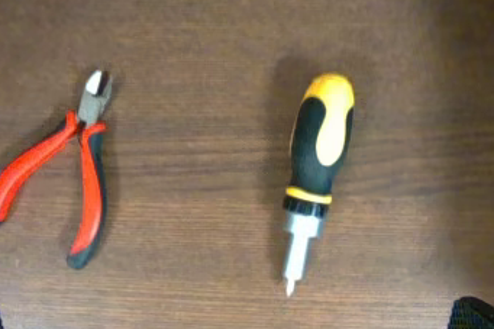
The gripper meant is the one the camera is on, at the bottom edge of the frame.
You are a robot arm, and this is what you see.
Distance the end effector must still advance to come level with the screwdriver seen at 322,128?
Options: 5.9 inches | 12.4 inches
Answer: 5.9 inches
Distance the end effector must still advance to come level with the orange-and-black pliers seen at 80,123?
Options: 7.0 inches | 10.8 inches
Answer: 7.0 inches
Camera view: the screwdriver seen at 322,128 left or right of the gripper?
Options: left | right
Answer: right
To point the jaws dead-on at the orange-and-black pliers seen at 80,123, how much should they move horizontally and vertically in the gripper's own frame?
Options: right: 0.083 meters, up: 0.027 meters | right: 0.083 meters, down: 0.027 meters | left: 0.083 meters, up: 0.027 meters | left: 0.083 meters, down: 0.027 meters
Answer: left: 0.083 meters, down: 0.027 meters
